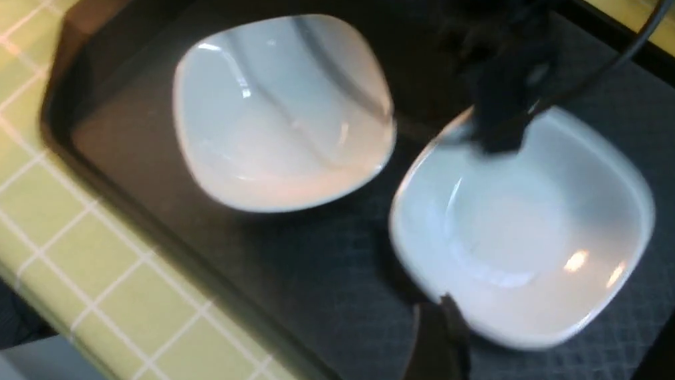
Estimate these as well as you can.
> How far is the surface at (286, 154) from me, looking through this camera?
about 382mm
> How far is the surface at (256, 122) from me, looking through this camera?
about 391mm
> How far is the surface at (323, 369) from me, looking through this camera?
about 339mm
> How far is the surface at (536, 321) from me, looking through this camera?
about 332mm
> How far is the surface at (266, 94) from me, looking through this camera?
about 397mm
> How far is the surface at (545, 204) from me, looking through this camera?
about 363mm
